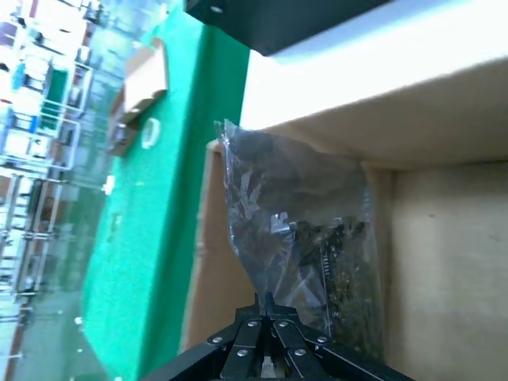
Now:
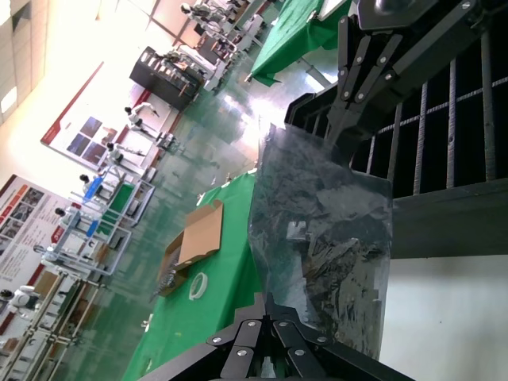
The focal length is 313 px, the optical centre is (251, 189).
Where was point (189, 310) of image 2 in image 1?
[146, 159]
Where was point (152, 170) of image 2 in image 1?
[84, 50]
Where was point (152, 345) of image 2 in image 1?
[117, 202]
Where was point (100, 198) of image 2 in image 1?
[31, 89]
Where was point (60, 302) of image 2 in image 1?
[25, 203]
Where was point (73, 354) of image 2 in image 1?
[56, 246]
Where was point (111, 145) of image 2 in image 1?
[22, 21]
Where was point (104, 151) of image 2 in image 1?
[16, 29]
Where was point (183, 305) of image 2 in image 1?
[139, 155]
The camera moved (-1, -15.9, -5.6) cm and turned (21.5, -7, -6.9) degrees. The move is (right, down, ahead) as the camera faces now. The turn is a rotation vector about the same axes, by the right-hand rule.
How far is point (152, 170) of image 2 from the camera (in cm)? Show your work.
Same point in image 1: (84, 50)
Lens distortion: small
Without the rotation = (84, 50) rotated by (-21.5, 7, 6.9) degrees = (152, 165)
Disparity in y = 165 - 170 = -5 px, too small to triangulate
Depth ≈ 726.0 cm
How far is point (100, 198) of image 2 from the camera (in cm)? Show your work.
Same point in image 1: (31, 89)
Lens distortion: small
Without the rotation = (31, 89) rotated by (-21.5, 7, 6.9) degrees = (99, 192)
Disparity in y = 192 - 198 = -6 px, too small to triangulate
Depth ≈ 622.7 cm
